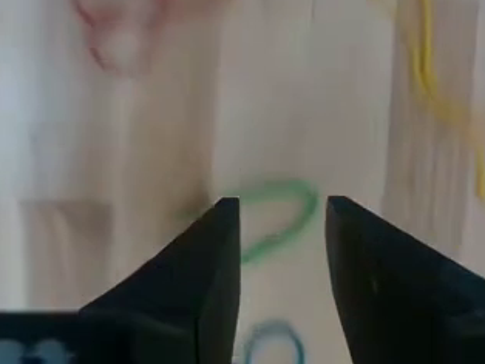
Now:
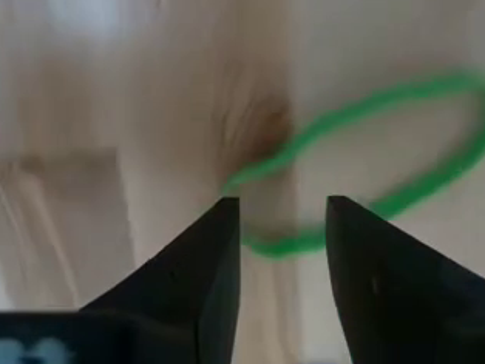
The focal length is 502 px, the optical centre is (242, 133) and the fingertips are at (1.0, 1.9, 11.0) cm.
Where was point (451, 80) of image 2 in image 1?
[293, 183]
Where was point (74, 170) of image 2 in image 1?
[87, 214]
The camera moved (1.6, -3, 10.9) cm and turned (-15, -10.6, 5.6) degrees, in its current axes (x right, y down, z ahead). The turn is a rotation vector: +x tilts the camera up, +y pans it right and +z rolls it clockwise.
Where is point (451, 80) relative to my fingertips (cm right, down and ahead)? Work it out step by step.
In image 1: (293, 183)
Lens distortion: small
Without the rotation = (293, 183) rotated by (15, 10.6, -5.6) degrees = (389, 40)
Parallax in x = 389 - 451 = -62 px
Pixels from centre = 389 - 242 = 147 px
Depth = (focal length * move right - pixels from centre * move ahead) / parallax = (502 * 1.6 - 147 * 10.9) / (-62) = (803.2 - 1602.3) / (-62) = -799.1 / (-62) = 12.9 cm
Right of the camera = (x - centre x) * depth / focal length = (451 - 242) * 12.9 / 502 = 5.4 cm
Down from the camera = (y - centre y) * depth / focal length = (80 - 133) * 12.9 / 502 = -1.4 cm
Offset = (right, down, depth) - fingertips = (5.4, -1.4, 12.9) - (1.0, 1.9, 11.0) = (4.4, -3.3, 1.9) cm
Between the fingers? no
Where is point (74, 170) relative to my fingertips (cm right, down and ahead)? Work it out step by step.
In image 1: (87, 214)
Lens distortion: small
Without the rotation = (87, 214) rotated by (15, 10.6, -5.6) degrees = (188, 91)
Parallax in x = 188 - 74 = 114 px
Pixels from centre = 188 - 242 = -54 px
Depth = (focal length * move right - pixels from centre * move ahead) / parallax = (502 * 1.6 - (-54) * 10.9) / 114 = (803.2 - (-588.6)) / 114 = 1391.8 / 114 = 12.2 cm
Right of the camera = (x - centre x) * depth / focal length = (74 - 242) * 12.2 / 502 = -4.1 cm
Down from the camera = (y - centre y) * depth / focal length = (170 - 133) * 12.2 / 502 = 0.9 cm
Offset = (right, down, depth) - fingertips = (-4.1, 0.9, 12.2) - (1.0, 1.9, 11.0) = (-5.1, -1.0, 1.2) cm
Between the fingers? no
